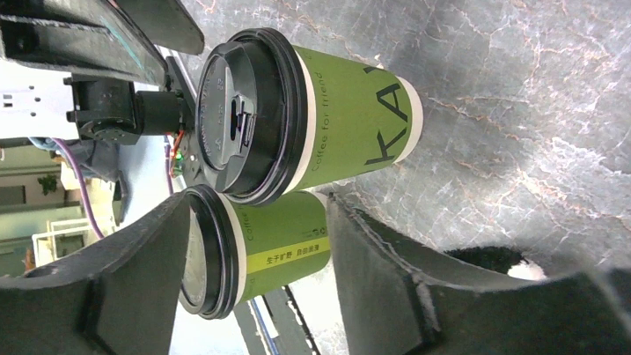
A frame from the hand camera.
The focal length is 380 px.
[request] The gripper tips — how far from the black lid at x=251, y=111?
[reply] Distance is 3.9 cm.
